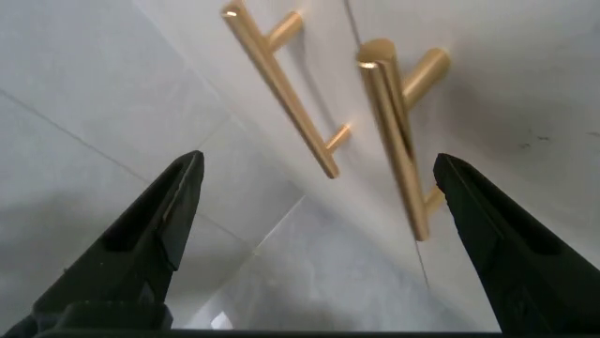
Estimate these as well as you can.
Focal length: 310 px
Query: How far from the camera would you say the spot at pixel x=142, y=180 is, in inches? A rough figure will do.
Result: 24 inches
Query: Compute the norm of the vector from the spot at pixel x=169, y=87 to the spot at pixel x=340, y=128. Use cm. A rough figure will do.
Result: 41 centimeters
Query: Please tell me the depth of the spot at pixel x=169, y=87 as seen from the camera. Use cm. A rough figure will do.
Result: 54 centimeters
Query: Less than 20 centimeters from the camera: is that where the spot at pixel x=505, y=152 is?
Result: yes
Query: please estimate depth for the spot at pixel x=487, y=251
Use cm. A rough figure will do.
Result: 9 centimeters
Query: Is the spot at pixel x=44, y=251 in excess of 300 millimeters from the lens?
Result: yes
